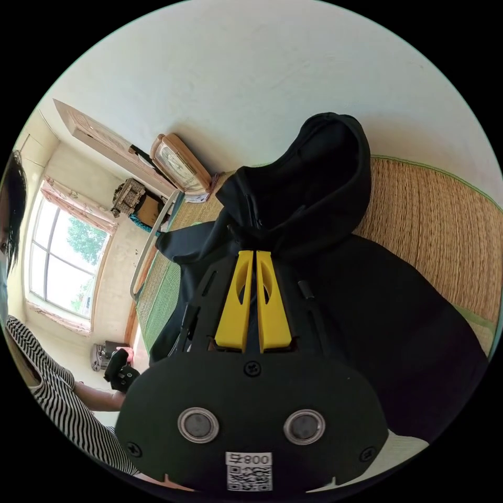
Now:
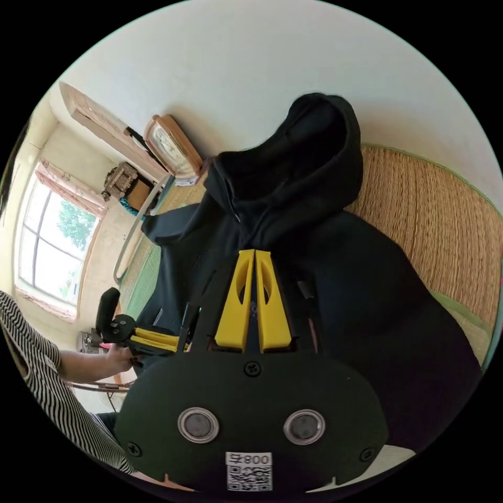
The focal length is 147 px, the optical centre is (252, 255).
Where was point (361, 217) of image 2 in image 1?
[369, 234]
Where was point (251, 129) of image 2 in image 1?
[258, 147]
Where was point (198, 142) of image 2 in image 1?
[206, 160]
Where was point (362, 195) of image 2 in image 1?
[369, 211]
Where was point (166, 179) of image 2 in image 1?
[176, 195]
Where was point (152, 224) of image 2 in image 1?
[167, 241]
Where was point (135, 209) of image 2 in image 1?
[145, 224]
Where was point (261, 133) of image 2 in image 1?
[268, 150]
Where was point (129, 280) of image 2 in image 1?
[147, 295]
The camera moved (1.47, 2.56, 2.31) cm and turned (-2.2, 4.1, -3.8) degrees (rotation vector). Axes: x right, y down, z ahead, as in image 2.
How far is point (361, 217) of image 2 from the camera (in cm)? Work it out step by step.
Same point in image 1: (369, 234)
Lens distortion: too large to triangulate
Depth by eye ~ 17.4 cm
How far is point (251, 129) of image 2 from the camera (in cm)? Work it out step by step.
Same point in image 1: (258, 147)
Lens distortion: too large to triangulate
Depth by eye ~ 31.5 cm
